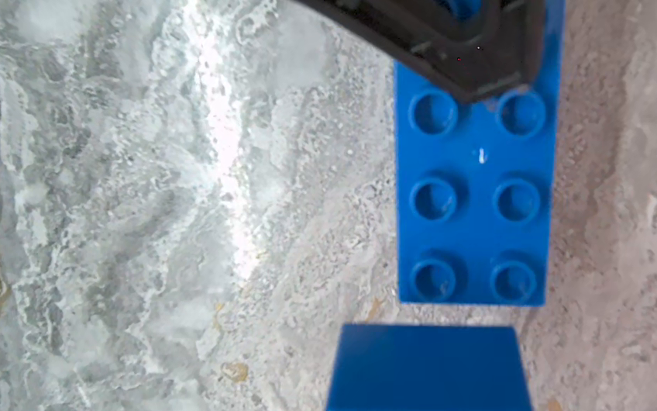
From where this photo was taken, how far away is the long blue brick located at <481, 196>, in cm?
About 10.0 centimetres.
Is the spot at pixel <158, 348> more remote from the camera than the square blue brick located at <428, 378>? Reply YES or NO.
YES.
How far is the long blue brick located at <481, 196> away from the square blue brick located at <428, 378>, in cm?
About 3.5 centimetres.
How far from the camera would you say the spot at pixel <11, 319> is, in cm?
About 19.3 centimetres.
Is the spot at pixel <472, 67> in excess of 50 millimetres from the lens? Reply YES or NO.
YES.
